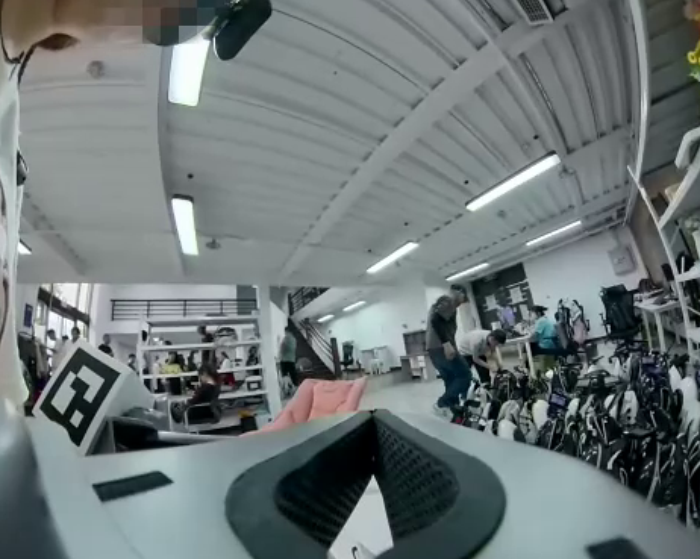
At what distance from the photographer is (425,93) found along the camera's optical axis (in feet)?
5.043

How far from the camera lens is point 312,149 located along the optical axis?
6.681 ft

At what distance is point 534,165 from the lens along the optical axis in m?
1.795

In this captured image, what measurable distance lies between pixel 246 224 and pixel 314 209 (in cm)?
98.5

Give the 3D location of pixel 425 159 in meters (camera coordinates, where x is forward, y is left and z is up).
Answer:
(2.300, -0.803, 1.342)

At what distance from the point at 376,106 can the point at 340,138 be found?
44.4cm

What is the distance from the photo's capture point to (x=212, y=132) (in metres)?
1.628

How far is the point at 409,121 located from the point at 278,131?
3.709 feet

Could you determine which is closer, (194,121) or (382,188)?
(194,121)

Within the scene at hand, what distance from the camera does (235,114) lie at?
5.033 feet

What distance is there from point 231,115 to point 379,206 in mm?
2096

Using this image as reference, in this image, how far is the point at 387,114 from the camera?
5.713 ft

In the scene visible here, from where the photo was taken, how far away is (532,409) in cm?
114.5

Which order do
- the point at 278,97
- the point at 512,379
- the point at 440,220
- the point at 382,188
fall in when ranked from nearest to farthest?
the point at 278,97, the point at 512,379, the point at 382,188, the point at 440,220

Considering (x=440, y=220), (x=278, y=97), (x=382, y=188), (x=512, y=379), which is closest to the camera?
(x=278, y=97)

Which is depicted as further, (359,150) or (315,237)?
(315,237)

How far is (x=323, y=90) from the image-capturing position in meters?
1.481

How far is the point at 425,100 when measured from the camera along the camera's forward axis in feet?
5.140

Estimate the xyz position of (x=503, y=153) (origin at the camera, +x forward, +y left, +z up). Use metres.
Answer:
(2.158, -1.755, 1.523)

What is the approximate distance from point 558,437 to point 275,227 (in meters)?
3.686

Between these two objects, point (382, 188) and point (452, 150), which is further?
point (382, 188)

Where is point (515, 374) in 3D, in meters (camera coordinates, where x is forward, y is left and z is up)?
(1.958, -1.795, -1.022)

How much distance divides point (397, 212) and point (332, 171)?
1306 millimetres
